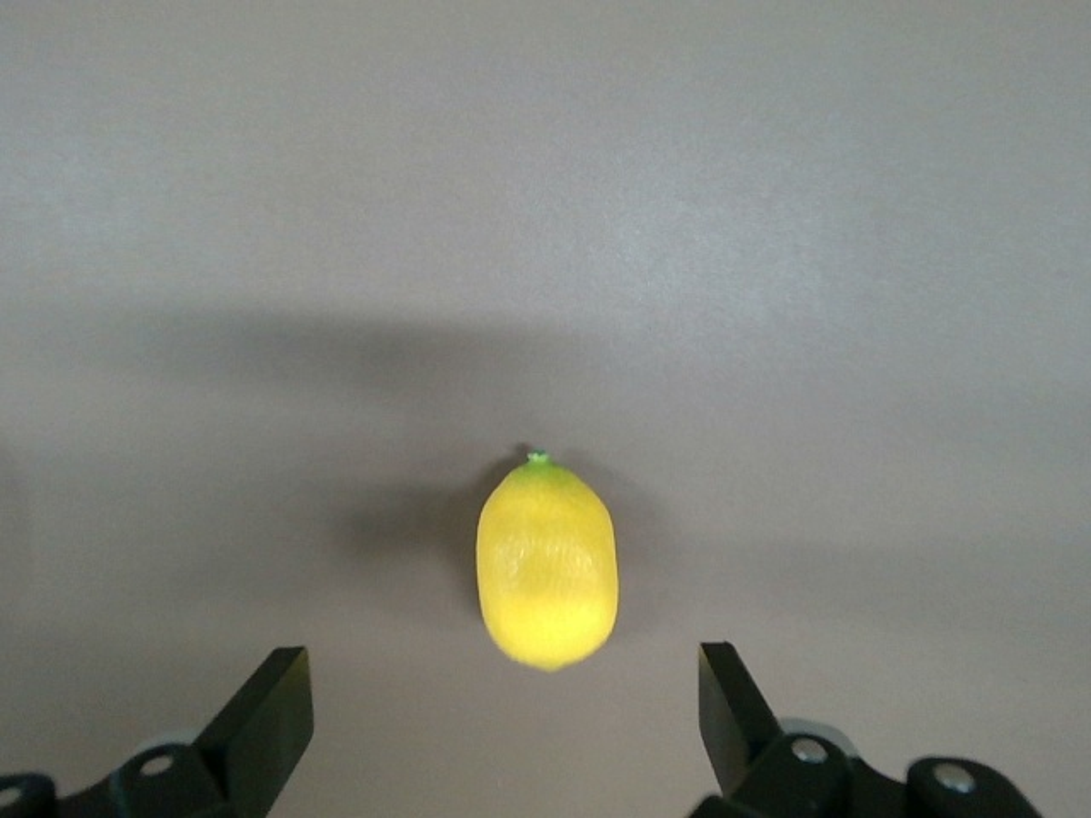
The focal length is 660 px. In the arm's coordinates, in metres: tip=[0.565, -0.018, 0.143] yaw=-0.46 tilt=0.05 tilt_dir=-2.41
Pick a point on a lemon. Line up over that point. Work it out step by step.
Lemon: pixel (548, 558)
Where the gripper would land: (522, 532)
Gap right in the image ~ 0.009 m
Gap up in the image ~ -0.009 m
Image right, in the arm's axes = (cos(yaw), sin(yaw)) = (cos(-0.46), sin(-0.46)) = (0.896, -0.444)
Image up, in the arm's axes = (-sin(yaw), cos(yaw)) = (0.444, 0.896)
Move = gap right * image right + gap up * image up = 0.009 * (0.896, -0.444) + (-0.009) * (0.444, 0.896) = (0.004, -0.012) m
Target = tip + move = (0.565, -0.018) + (0.004, -0.012) = (0.569, -0.030) m
Length of the move = sqrt(0.004**2 + (-0.012)**2) = 0.013 m
Lined up already (within 0.02 m)? 0.013 < 0.02, so yes
